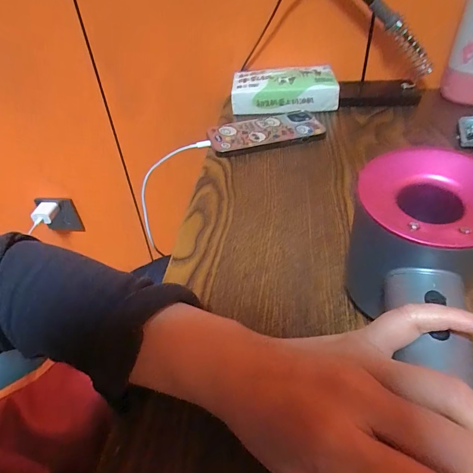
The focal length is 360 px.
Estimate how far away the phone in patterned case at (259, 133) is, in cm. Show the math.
Endpoints: (209, 143), (322, 123)
Real size ≈ 14.6 cm
Size in pixels = sqrt((322 - 209)^2 + (143 - 123)^2) = 115 px
Distance from the camera = focal length * real size / size in pixels = 360 * 14.6 / 115 = 45.7 cm
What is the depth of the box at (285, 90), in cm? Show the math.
Endpoints: (230, 93), (339, 88)
Real size ≈ 15.4 cm
Size in pixels = sqrt((339 - 230)^2 + (93 - 88)^2) = 109 px
Distance from the camera = focal length * real size / size in pixels = 360 * 15.4 / 109 = 50.9 cm
